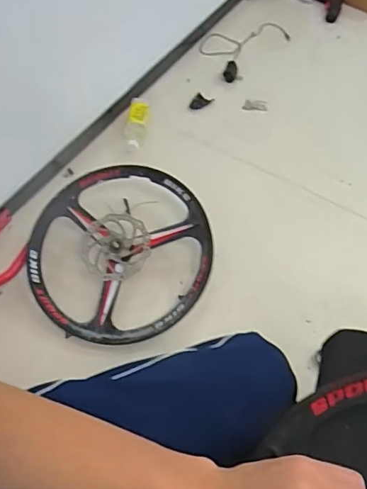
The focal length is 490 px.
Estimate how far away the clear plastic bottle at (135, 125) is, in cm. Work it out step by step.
Edges: (140, 99), (132, 152)
Real size ≈ 14.5 cm
Apparent size = √((140 − 132)² + (152 − 99)²) = 54 px
Distance from the camera = focal length × real size ÷ apparent size = 490 × 14.5 ÷ 54 = 131.6 cm
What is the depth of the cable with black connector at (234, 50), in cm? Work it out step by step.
Edges: (222, 78), (287, 30)
Real size ≈ 26.1 cm
Apparent size = √((287 − 222)² + (78 − 30)²) = 81 px
Distance from the camera = focal length × real size ÷ apparent size = 490 × 26.1 ÷ 81 = 157.9 cm
